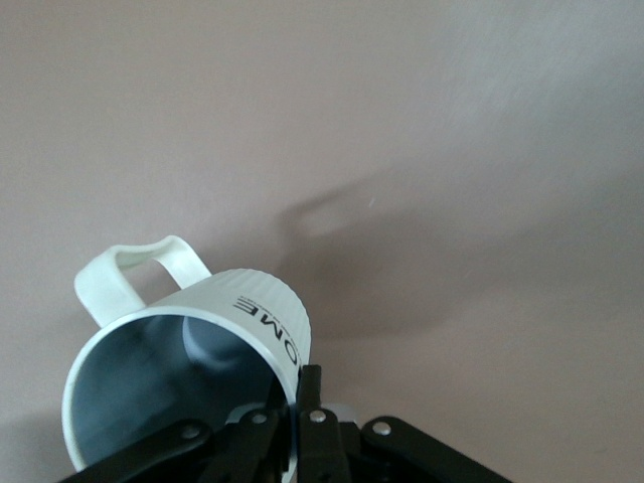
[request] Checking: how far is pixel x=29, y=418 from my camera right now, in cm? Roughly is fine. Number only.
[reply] 36
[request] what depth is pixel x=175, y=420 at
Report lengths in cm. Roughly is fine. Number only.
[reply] 17
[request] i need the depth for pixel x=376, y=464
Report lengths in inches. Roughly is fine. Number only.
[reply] 4
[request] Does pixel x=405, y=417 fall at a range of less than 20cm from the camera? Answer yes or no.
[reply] No.
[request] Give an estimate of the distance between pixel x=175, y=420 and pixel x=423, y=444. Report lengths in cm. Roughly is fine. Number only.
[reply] 12
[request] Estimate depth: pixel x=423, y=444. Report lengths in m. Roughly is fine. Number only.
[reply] 0.10
